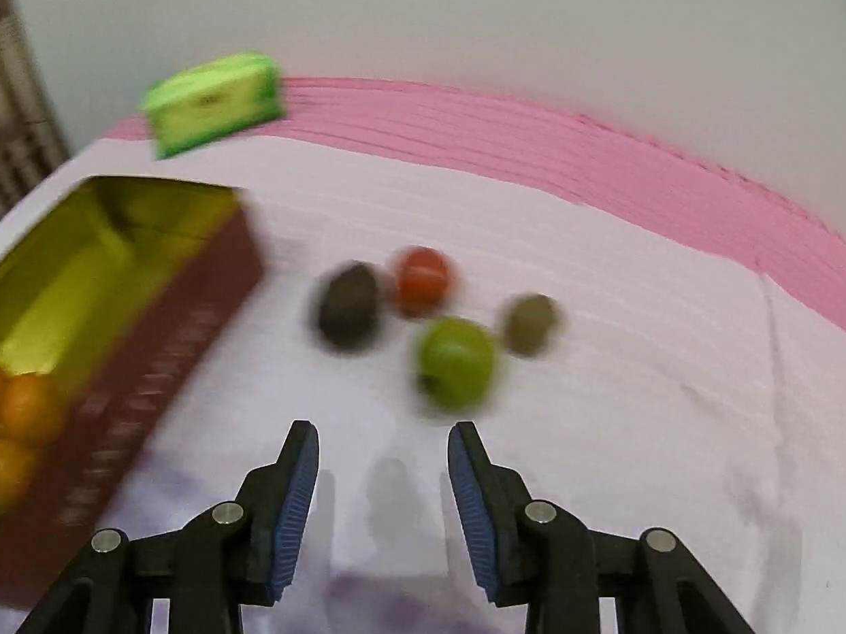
What's the minimum gripper opening that fits around the green tomato at pixel (458, 355)?

0.028 metres

How broad is the small red tomato at pixel (424, 275)?

0.025 metres

What is the depth value of the small red tomato at pixel (424, 275)?

0.182 metres

Kindly provide the distance between the small red tomato at pixel (424, 275) and the green tomato at pixel (458, 355).

0.049 metres

